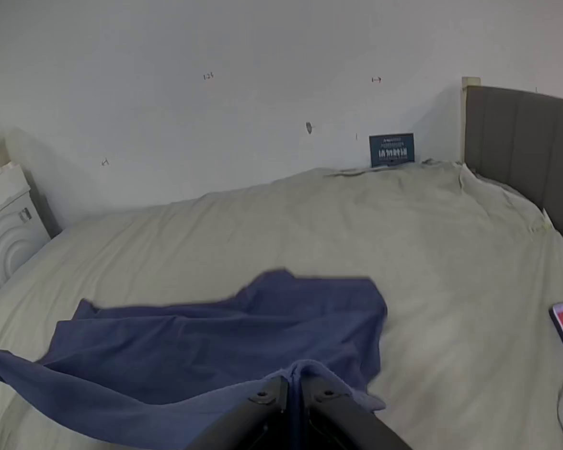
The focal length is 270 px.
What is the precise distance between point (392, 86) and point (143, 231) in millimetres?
1022

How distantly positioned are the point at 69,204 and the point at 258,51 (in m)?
1.322

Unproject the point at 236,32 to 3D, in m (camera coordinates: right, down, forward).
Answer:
(-0.174, -0.716, 0.851)

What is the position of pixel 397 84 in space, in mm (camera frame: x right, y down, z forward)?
(411, -530, 866)

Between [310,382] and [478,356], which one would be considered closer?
[310,382]

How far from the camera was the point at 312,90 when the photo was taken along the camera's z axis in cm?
92.8

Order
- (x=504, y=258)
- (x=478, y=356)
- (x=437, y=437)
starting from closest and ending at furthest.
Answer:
(x=437, y=437)
(x=478, y=356)
(x=504, y=258)

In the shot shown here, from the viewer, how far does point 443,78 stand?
817 mm

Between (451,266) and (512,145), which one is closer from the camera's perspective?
(451,266)

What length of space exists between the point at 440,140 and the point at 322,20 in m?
0.629

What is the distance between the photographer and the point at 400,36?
778 millimetres

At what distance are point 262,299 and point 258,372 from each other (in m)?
0.127

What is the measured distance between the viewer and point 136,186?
1.199 m

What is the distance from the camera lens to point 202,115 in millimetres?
1015

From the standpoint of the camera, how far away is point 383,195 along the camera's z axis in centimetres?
71.4

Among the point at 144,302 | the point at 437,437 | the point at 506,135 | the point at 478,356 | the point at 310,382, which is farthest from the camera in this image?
the point at 506,135

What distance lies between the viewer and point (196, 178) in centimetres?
114.5

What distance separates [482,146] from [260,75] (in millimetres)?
797

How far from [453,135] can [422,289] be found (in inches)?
33.10

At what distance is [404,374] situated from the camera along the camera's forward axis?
0.271 meters

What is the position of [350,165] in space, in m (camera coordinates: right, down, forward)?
(0.267, -0.239, 1.038)

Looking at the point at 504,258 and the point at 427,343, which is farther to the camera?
the point at 504,258

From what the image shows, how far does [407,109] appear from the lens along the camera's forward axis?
904 millimetres
